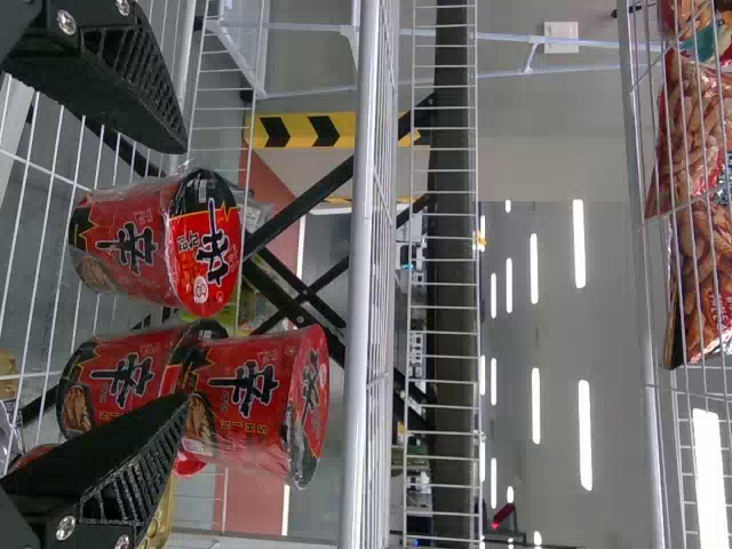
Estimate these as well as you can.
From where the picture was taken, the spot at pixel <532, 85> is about 157 cm away.
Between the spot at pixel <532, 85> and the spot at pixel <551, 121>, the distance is 15 cm.
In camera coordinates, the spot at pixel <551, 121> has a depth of 155 cm.
